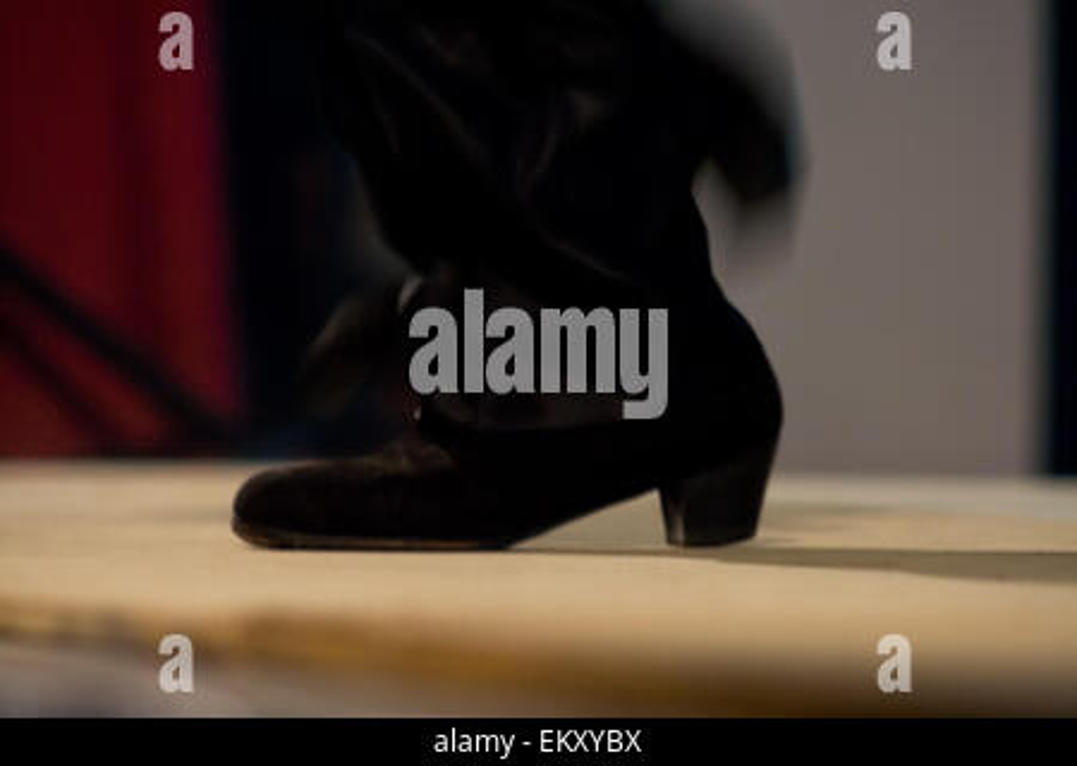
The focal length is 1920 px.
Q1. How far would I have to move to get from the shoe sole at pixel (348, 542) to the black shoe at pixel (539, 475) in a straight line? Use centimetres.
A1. ~9.8 centimetres

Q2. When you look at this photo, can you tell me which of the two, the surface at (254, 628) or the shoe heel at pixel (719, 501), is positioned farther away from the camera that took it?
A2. the shoe heel at pixel (719, 501)

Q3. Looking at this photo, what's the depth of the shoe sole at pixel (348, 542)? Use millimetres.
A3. ~929 millimetres

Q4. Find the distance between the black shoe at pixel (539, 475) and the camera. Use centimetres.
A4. ~92.1 centimetres

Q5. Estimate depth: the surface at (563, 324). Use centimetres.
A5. ~91.5 centimetres

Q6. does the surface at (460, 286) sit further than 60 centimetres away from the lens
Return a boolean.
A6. true

